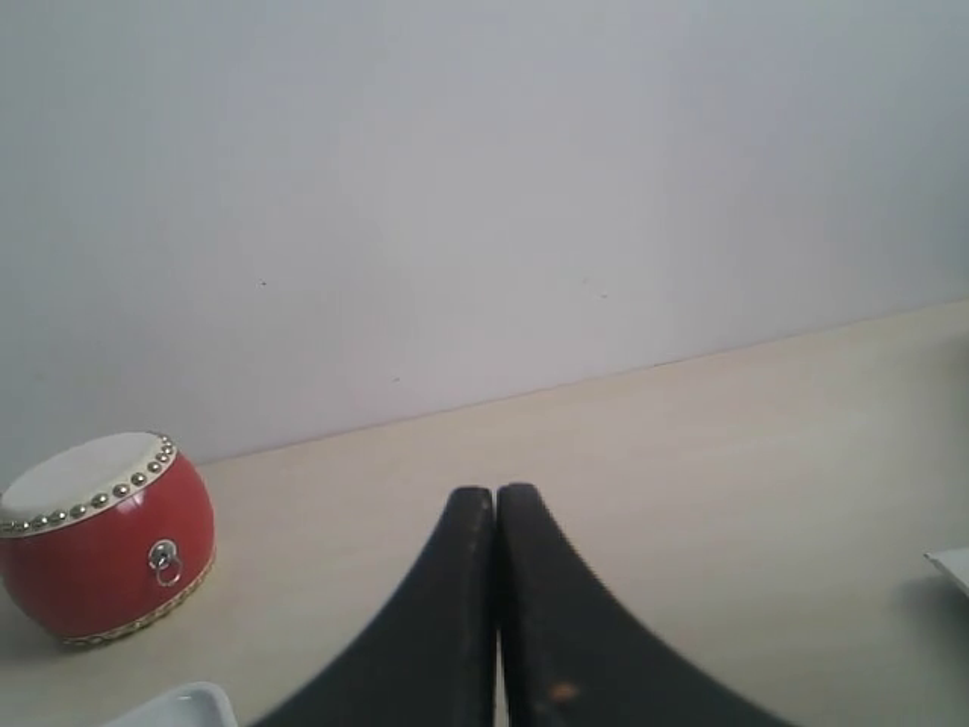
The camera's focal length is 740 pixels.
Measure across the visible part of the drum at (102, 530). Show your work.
Physical span ≈ 14.0 cm
Opposite edges: (65, 451), (146, 624)
Span in pixels = √((146 - 65)² + (624 - 451)²) = 191 px
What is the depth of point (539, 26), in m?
0.589
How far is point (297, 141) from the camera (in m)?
0.616
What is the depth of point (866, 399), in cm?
56.8
